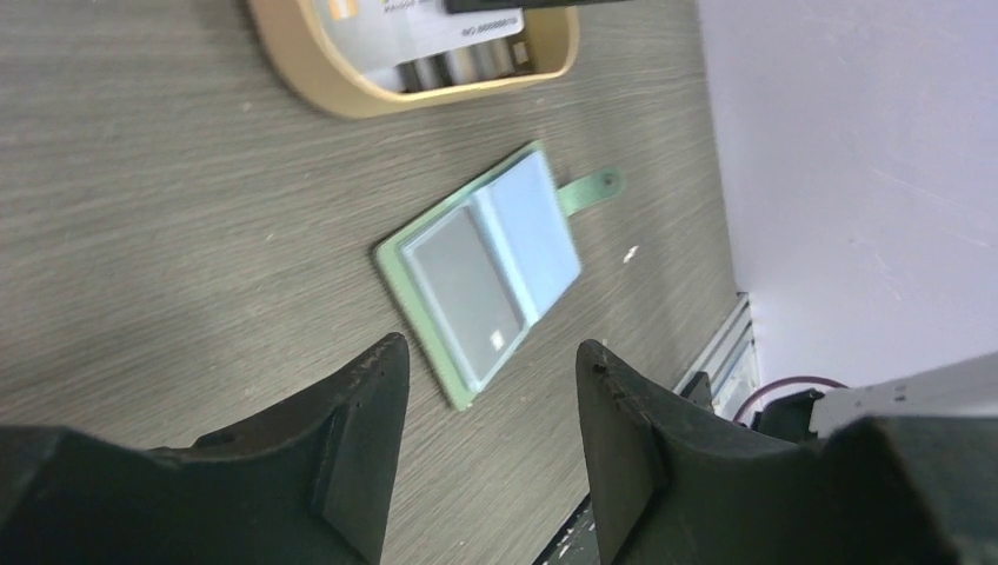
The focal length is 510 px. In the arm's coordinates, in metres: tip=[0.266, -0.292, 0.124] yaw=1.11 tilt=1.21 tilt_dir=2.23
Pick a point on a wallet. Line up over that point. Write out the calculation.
Wallet: pixel (483, 271)
Spot straight below the gripper: (303, 347)
Gap right in the picture ≈ 0.102 m
Gap up in the picture ≈ 0.044 m
Picture right, in the arm's axes = (cos(yaw), sin(yaw)) = (cos(1.11), sin(1.11)) = (0.445, 0.896)
Picture up, in the arm's axes = (-sin(yaw), cos(yaw)) = (-0.896, 0.445)
Move = gap right × picture right + gap up × picture up = 0.102 × (0.445, 0.896) + 0.044 × (-0.896, 0.445) = (0.006, 0.111) m
New position = tip + move = (0.266, -0.292) + (0.006, 0.111) = (0.272, -0.181) m
Distance to move = √(0.006² + 0.111²) = 0.111 m
Lined up before moving (within 0.02 m)? 0.111 ≥ 0.02, so no
